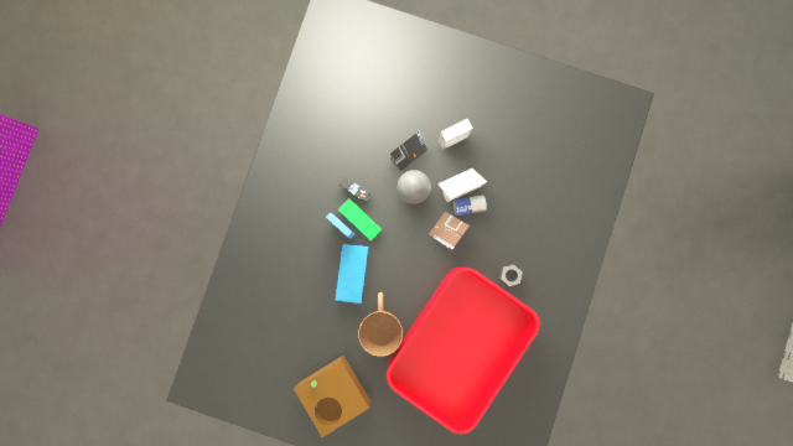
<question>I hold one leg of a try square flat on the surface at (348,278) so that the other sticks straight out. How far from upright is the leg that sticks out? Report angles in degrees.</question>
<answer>0</answer>
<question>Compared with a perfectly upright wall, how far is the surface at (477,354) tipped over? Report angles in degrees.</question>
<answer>90</answer>
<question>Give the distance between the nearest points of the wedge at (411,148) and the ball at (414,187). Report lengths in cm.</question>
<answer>2</answer>
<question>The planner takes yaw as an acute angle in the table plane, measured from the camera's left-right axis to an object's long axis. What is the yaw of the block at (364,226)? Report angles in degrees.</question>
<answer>43</answer>
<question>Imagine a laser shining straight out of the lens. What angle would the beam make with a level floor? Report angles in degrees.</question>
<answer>86</answer>
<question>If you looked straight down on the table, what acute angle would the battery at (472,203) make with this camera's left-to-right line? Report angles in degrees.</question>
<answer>9</answer>
